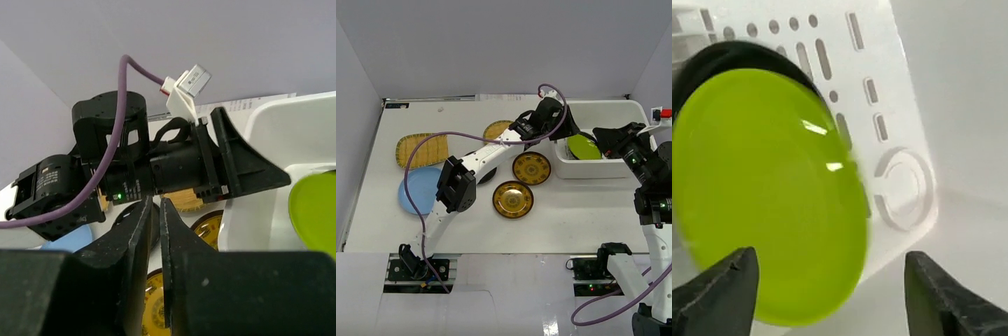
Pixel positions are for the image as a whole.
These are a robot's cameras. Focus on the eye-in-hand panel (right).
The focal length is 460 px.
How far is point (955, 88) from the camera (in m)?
0.388
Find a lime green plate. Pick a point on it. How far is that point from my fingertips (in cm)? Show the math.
Where the fingertips would meet: at (828, 260), depth ≈ 14.9 cm
Lime green plate: at (766, 193), depth ≈ 27.2 cm
Forward = object depth - fingertip depth = 27.2 - 14.9 = 12.3 cm
Right of the fingertips ≈ -4.1 cm
Down from the fingertips ≈ -2.6 cm
Straight-line distance = sqrt(forward^2 + right^2 + down^2) = sqrt(12.3^2 + (-4.1)^2 + (-2.6)^2) = 13.2 cm
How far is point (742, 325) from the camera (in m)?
0.135
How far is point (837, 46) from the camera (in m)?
0.355
